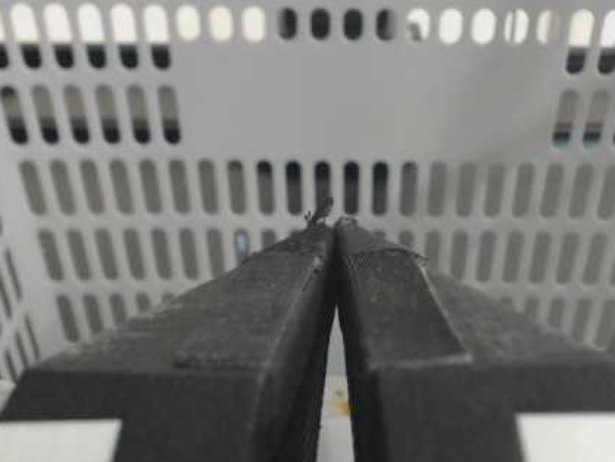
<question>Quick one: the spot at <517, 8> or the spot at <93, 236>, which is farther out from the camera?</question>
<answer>the spot at <93, 236></answer>
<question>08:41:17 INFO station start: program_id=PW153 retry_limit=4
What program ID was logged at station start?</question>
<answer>The logged program ID was PW153.</answer>
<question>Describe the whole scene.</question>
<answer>Two black gripper fingers point forward from the bottom of the view, with their worn, frayed tips close together. Beyond them is the wall of a grey plastic basket with rows of rounded slots, and some slots let light or dark areas show through.</answer>
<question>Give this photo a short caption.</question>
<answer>Black gripper inside a grey slotted basket</answer>
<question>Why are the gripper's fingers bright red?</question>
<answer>They're not red; they're black.</answer>
